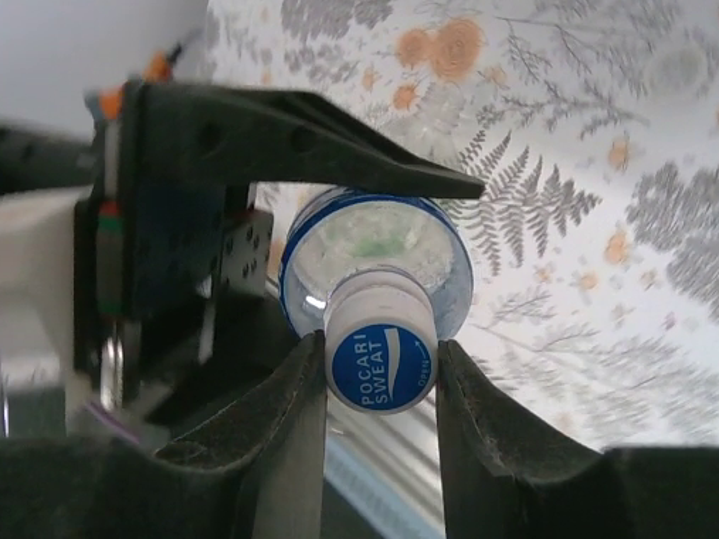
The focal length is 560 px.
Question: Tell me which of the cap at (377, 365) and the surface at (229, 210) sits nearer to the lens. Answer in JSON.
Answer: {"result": "cap at (377, 365)"}

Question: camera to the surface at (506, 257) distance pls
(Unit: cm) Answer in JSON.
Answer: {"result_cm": 39.0}

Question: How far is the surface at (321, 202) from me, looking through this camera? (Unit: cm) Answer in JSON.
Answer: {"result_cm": 18.8}

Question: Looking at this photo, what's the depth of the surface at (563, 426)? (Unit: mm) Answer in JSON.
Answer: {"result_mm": 362}

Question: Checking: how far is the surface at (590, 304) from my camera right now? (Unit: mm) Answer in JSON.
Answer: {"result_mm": 348}

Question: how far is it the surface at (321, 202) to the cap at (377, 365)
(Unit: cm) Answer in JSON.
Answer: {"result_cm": 8.4}

